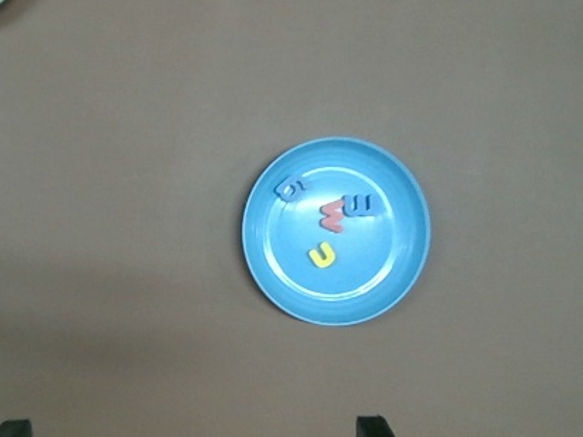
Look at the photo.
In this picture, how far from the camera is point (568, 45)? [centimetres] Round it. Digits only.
64

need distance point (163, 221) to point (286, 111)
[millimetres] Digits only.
179

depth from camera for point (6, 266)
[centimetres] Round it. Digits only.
56

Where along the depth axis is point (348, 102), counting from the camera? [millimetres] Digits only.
608

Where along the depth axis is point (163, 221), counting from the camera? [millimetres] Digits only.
581

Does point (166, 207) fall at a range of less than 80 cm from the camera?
yes

